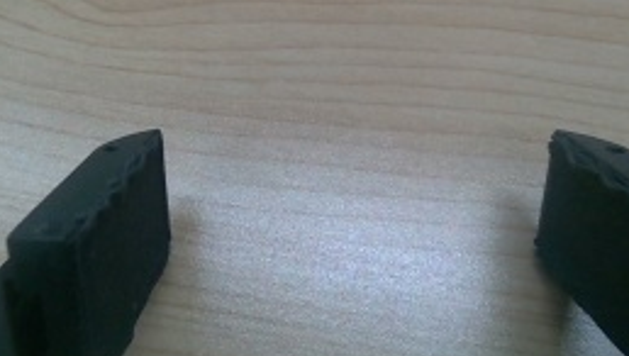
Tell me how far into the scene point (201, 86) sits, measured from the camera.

Point (201, 86) sits about 123mm away.

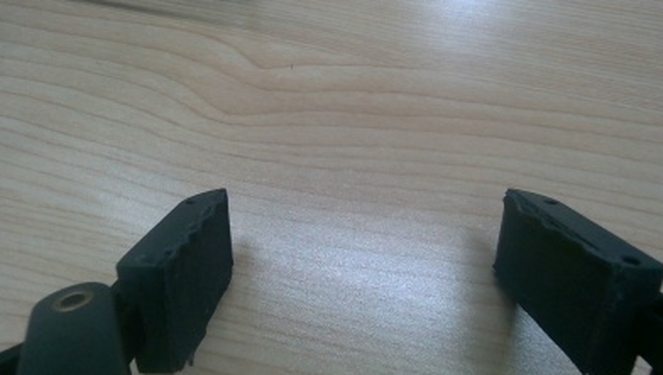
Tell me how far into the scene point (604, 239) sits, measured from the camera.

Point (604, 239) sits about 67mm away.

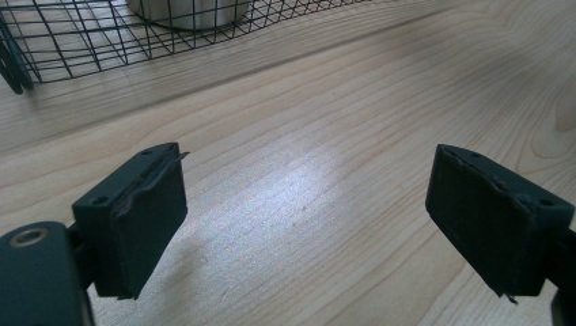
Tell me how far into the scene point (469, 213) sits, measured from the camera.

Point (469, 213) sits about 77mm away.

